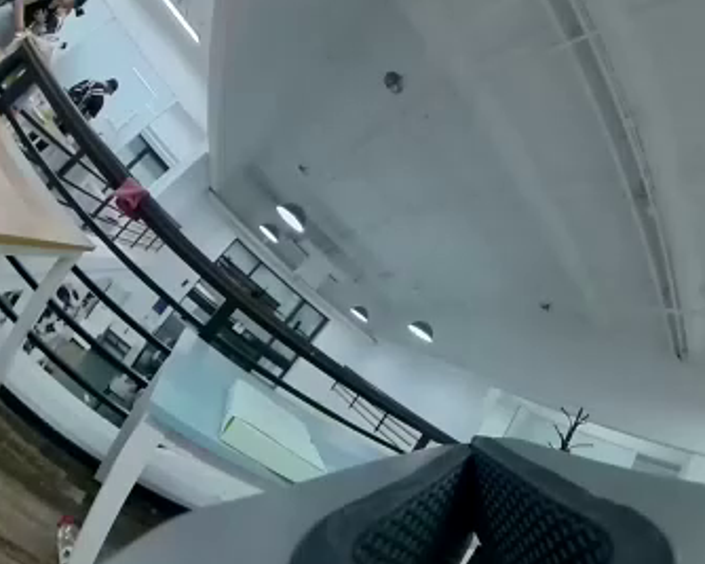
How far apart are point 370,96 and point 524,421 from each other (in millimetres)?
5788

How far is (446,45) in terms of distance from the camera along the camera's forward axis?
7.671ft

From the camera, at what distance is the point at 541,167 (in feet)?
8.247

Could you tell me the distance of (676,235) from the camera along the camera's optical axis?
5.881 feet

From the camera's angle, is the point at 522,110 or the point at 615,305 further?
the point at 615,305

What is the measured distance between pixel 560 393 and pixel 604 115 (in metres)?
3.887

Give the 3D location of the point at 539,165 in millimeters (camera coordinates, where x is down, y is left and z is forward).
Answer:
(-1126, -1667, 2518)

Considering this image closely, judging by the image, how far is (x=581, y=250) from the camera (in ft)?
9.429

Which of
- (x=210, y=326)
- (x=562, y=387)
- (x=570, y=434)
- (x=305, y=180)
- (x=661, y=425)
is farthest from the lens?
(x=305, y=180)

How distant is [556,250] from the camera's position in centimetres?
316.6

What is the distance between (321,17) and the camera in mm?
2643

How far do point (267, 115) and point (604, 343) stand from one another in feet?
19.243

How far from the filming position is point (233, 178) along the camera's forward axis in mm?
6360

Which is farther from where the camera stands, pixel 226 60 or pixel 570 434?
pixel 226 60

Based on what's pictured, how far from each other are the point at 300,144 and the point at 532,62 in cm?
373.8

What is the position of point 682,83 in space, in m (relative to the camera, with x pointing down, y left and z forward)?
(-1.331, -1.920, 1.075)

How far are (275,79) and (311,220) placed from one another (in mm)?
3464

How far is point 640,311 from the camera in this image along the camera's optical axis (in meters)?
2.810

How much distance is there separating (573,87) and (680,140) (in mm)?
909

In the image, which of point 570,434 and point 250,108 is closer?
point 570,434

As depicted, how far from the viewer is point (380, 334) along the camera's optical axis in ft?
23.421

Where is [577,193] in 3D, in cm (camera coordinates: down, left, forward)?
(-86.7, -202.6, 240.0)

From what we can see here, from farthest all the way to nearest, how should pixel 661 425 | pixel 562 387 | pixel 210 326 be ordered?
pixel 562 387 → pixel 661 425 → pixel 210 326
